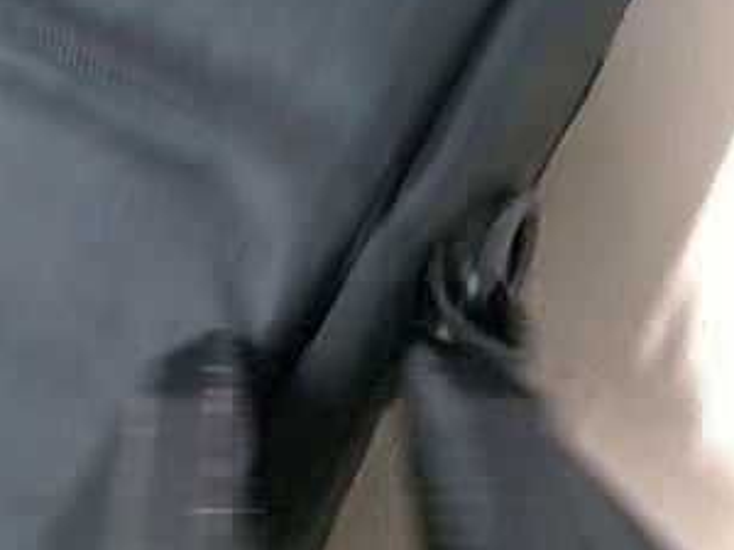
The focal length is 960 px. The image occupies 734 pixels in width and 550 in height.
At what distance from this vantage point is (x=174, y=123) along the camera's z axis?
11.0 centimetres

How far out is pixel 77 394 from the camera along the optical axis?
0.365 feet

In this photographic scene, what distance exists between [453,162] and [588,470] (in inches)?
1.27

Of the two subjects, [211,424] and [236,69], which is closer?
[211,424]

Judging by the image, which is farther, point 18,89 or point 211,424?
point 18,89

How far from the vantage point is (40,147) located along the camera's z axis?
0.399 ft

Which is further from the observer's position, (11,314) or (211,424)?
(11,314)

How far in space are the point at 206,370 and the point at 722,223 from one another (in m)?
0.07

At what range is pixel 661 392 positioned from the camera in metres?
0.12

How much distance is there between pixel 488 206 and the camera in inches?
3.82

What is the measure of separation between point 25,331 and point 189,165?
32 mm

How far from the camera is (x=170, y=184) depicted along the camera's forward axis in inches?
4.30

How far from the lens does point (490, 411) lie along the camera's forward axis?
82 mm

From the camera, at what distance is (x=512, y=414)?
3.23 inches

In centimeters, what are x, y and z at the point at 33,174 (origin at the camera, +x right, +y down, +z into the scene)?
(-4.4, -1.3, 12.2)

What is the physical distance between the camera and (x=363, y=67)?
0.10m

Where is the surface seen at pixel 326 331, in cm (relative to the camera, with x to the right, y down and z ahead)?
(-0.4, 0.5, 9.5)

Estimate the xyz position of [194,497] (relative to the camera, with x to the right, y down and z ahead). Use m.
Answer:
(-0.012, 0.016, 0.069)

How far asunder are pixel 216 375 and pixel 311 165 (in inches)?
1.01

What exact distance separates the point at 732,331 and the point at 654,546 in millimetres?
51

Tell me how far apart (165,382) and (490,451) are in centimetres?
2.8
